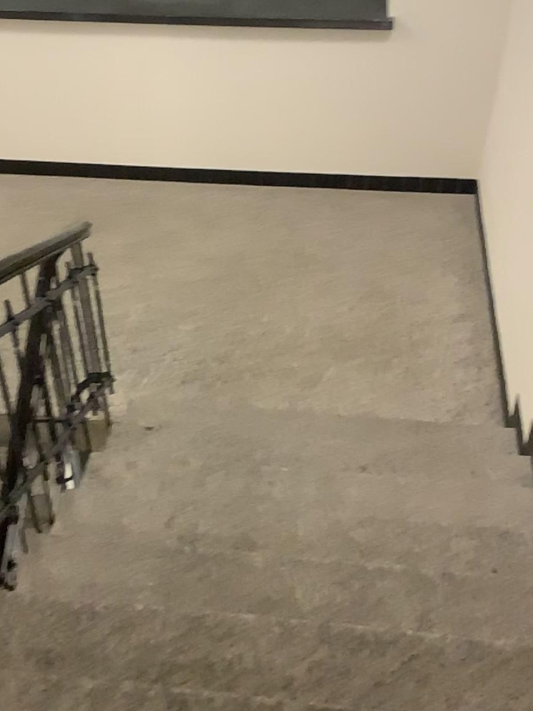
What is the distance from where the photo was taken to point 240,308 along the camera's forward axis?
4.84 metres

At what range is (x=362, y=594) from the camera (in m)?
2.67

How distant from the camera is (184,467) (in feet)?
11.6

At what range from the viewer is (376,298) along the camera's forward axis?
491 cm

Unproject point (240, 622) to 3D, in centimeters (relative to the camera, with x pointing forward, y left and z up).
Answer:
(251, 7, -67)

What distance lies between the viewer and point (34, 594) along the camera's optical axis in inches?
101

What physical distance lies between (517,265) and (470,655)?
5.74ft

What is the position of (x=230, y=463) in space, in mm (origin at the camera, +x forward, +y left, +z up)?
(3584, 128, -386)

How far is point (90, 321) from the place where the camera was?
361 centimetres

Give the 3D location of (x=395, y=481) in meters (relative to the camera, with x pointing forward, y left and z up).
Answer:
(3.49, -0.44, -0.43)

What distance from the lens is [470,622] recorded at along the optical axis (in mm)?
2546

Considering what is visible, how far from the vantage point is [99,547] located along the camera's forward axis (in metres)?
2.88

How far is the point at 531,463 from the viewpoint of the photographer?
346 cm
